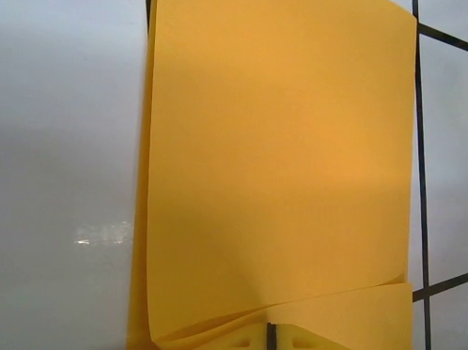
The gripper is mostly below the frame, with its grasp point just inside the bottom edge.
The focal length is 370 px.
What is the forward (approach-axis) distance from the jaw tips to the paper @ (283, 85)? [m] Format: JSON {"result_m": 0.036}
